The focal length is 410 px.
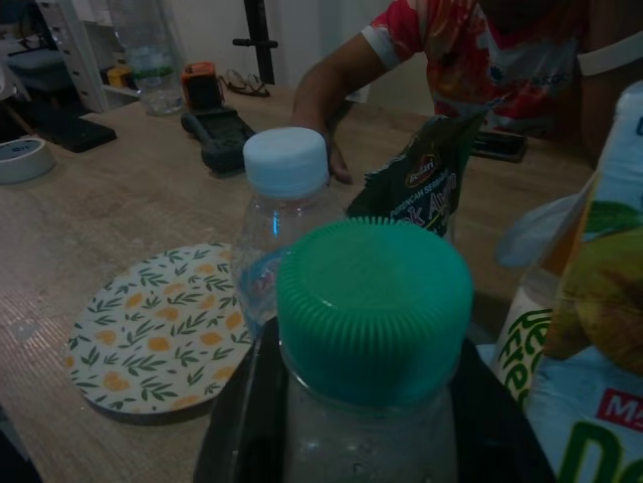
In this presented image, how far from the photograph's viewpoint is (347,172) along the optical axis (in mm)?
493

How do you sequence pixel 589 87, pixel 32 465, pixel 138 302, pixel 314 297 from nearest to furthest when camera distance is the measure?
1. pixel 314 297
2. pixel 32 465
3. pixel 138 302
4. pixel 589 87

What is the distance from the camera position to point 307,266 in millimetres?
67

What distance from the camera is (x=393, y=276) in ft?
0.210

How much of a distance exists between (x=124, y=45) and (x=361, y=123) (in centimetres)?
39.6

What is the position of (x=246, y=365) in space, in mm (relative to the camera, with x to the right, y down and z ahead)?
(-13, 23, 73)

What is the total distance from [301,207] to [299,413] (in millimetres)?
94

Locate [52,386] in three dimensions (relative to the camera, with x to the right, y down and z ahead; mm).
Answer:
(-187, 105, 283)

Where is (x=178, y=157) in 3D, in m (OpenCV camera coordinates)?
(-0.203, -0.112, 0.578)

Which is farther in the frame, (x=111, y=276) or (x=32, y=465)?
(x=111, y=276)

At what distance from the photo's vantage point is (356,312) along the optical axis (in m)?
0.058

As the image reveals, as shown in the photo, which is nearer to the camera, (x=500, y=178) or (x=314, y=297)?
(x=314, y=297)

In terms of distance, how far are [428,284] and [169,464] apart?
23.4cm

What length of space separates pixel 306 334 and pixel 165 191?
48.2 cm

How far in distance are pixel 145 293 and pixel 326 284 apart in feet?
1.052

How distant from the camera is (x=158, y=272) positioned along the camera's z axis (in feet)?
1.193

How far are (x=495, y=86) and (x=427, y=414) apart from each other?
0.663m

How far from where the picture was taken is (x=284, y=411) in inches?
2.59

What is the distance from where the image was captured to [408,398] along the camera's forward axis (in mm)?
61

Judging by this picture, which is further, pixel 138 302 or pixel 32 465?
pixel 138 302

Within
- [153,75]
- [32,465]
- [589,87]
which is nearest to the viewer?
[32,465]

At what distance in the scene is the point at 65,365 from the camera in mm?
298

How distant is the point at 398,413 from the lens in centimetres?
6.2
